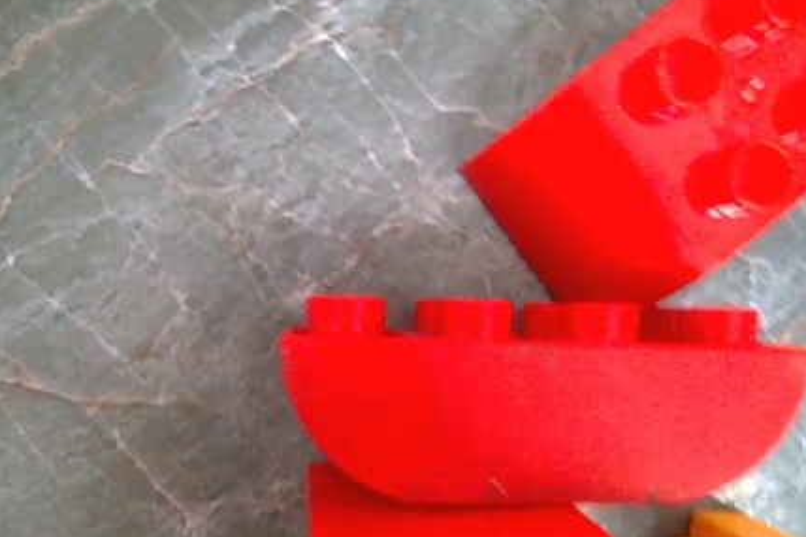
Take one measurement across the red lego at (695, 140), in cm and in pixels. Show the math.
True span ≈ 3.0 cm
Endpoints: (619, 44), (764, 227)
Span in the image = √((764 - 619)² + (227 - 44)²) = 233 px
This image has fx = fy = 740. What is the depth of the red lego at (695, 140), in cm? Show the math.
Depth = focal length × true span / span in the image = 740 × 3.0 / 233 = 9.5 cm
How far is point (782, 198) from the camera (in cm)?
9.4
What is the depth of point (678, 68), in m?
0.094
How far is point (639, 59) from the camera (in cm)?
9.2
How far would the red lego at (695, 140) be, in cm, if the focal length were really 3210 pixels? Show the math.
Depth = focal length × true span / span in the image = 3210 × 3.0 / 233 = 41.3 cm
